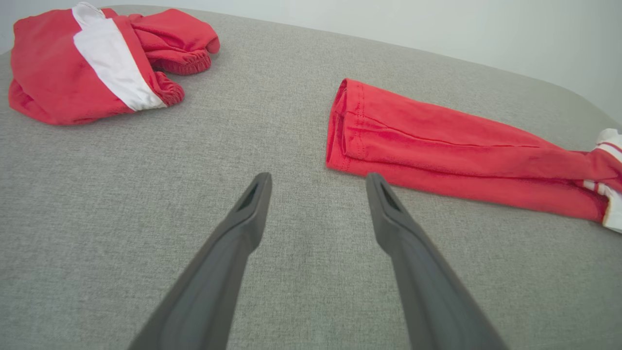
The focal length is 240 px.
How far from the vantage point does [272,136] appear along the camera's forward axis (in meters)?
0.216

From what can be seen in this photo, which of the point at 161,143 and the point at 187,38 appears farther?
the point at 187,38

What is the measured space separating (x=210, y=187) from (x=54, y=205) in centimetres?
10.4

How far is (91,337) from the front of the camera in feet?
0.425

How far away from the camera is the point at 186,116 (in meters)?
0.213

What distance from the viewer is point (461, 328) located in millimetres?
49

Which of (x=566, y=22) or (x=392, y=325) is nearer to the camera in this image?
(x=392, y=325)

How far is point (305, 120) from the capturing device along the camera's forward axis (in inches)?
9.25

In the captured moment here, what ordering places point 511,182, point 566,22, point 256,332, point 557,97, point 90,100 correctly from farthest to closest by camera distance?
point 566,22
point 557,97
point 511,182
point 90,100
point 256,332

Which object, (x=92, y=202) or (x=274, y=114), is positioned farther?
(x=274, y=114)

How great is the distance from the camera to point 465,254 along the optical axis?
189 mm

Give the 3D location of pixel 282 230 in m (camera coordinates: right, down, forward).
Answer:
(-0.020, 0.046, 0.173)

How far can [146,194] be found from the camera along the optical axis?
169 mm

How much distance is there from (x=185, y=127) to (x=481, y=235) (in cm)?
27.2

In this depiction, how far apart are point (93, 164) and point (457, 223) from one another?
0.296m

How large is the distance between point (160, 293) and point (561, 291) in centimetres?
31.6

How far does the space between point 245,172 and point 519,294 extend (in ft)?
0.800

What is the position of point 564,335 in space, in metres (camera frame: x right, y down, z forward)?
(0.213, 0.140, 0.179)

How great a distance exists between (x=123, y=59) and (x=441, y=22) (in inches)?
24.99

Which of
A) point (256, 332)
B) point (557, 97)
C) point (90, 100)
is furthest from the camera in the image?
point (557, 97)

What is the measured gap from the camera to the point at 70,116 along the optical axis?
0.176m

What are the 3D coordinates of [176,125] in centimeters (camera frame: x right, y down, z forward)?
(-11.6, -3.7, 20.5)

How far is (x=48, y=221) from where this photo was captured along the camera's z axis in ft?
0.491
